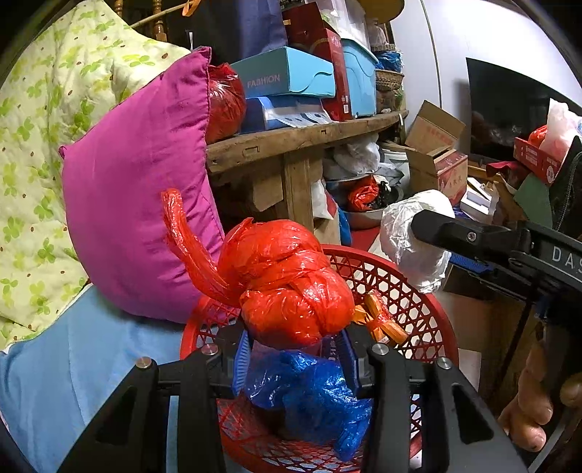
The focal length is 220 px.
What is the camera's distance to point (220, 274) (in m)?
0.110

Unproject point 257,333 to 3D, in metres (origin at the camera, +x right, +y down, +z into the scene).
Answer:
(-0.014, 0.035, 0.089)

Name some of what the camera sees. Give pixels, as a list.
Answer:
- red mesh basket (409, 290)

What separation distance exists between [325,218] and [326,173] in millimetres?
382

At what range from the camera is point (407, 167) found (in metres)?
1.291

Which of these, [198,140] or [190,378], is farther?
[198,140]

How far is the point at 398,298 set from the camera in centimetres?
22.2

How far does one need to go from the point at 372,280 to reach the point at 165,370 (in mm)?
228

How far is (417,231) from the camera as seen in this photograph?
0.371 ft

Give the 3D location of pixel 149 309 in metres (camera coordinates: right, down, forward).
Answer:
(-0.207, 0.087, 0.274)

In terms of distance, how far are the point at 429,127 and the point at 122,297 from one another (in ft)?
6.350

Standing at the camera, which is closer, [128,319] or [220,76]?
[220,76]

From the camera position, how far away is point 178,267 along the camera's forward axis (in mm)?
231

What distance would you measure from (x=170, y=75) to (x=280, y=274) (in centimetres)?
22.8

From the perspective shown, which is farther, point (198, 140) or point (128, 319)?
point (128, 319)

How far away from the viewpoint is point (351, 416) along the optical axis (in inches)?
4.03

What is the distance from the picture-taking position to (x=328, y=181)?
1067 mm

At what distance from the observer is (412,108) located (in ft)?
5.054
